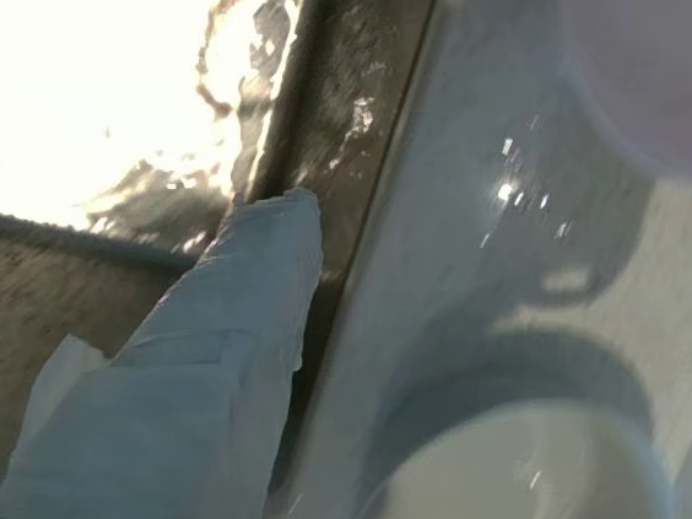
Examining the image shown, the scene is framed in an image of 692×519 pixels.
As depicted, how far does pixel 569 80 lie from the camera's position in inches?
10.56

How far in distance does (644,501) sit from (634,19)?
0.204 metres

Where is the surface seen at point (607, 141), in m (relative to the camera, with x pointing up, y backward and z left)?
(0.043, -0.275, -0.094)

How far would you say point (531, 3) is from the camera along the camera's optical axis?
261 mm

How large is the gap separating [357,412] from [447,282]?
6.0cm

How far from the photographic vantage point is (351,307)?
0.963 feet

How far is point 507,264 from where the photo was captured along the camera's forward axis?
0.951 ft

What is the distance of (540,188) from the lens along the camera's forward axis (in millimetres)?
280

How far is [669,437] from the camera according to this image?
31.8 centimetres

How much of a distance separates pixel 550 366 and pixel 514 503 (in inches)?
2.55

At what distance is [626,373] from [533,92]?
0.120 meters

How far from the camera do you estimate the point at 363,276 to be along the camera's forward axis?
0.292m

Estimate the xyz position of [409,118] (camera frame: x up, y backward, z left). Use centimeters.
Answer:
(4.9, -27.8, -2.2)

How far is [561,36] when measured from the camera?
263 mm

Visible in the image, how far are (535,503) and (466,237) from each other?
0.123 metres

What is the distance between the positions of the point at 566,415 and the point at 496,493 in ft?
0.149

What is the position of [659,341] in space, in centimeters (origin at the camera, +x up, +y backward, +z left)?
(-3.3, -30.1, -12.5)

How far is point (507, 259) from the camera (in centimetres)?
28.9
